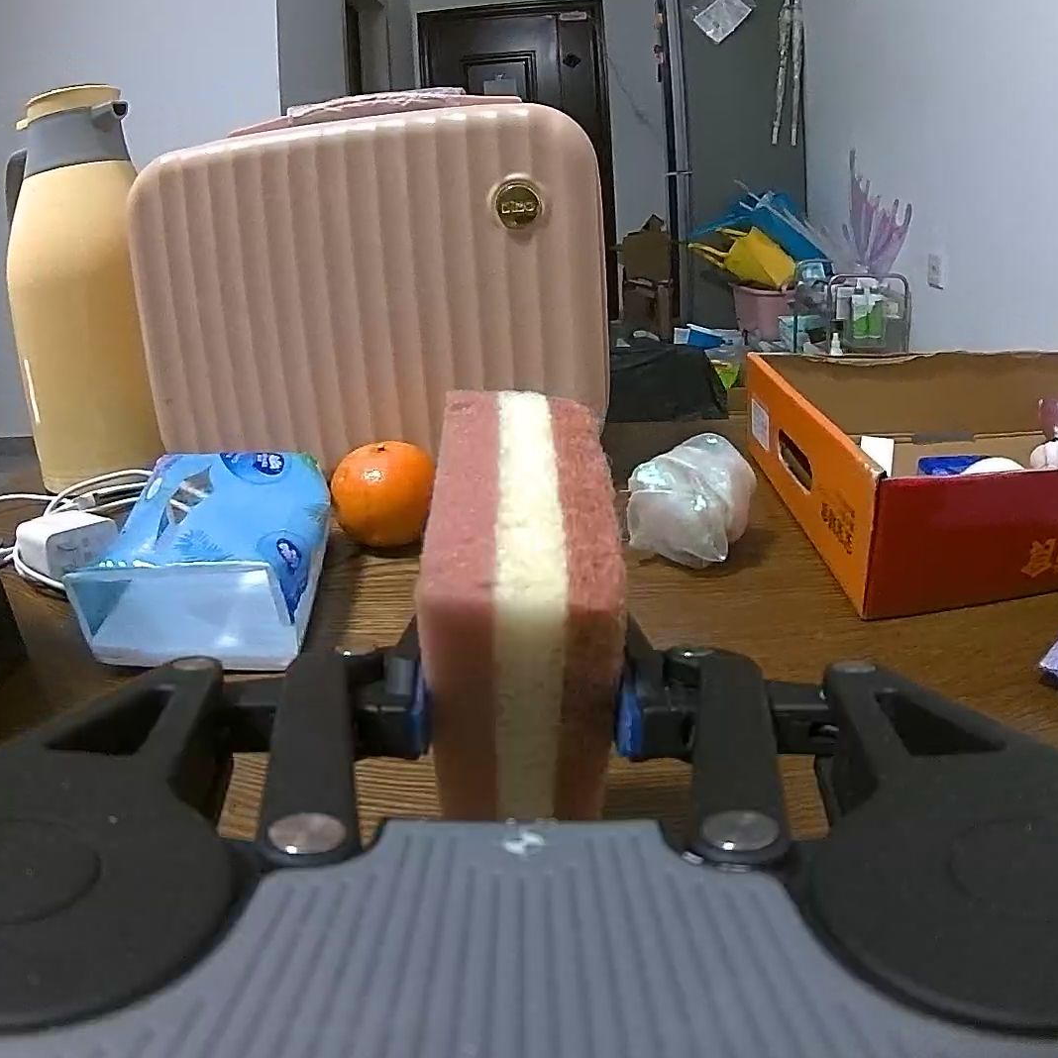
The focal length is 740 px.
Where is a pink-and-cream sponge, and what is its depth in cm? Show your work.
Pixel: (519, 596)
Edges: (416, 606), (625, 606)
Size in the image = 625 - 416 = 209 px
Physical size ≈ 3.0 cm
Depth = focal length · physical size / size in the image = 740 · 3.0 / 209 = 10.6 cm
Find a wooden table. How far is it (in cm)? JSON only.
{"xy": [779, 596], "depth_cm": 33.1}
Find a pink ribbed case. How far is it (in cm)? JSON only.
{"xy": [371, 279], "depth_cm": 42.1}
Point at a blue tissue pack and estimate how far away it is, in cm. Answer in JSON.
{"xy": [202, 556], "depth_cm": 28.1}
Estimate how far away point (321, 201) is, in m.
0.407
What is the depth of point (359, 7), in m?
3.427
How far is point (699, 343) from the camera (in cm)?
284.7
